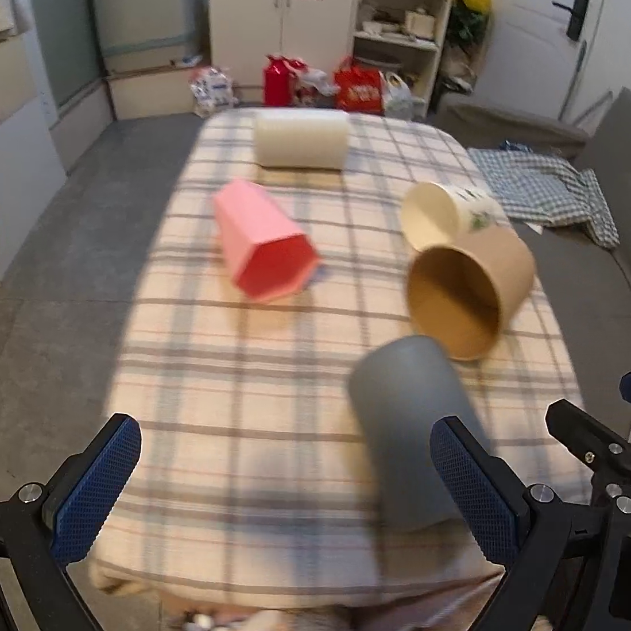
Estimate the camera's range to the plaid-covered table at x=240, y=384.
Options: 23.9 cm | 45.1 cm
23.9 cm
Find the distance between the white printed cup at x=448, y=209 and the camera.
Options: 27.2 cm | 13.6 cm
27.2 cm
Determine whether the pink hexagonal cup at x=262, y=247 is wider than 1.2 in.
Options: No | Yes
Yes
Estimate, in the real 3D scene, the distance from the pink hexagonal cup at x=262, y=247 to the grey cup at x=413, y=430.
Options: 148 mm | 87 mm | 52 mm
148 mm
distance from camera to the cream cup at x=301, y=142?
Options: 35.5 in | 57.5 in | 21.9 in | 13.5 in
13.5 in
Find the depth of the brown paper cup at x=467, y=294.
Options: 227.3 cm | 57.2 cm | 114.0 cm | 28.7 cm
28.7 cm
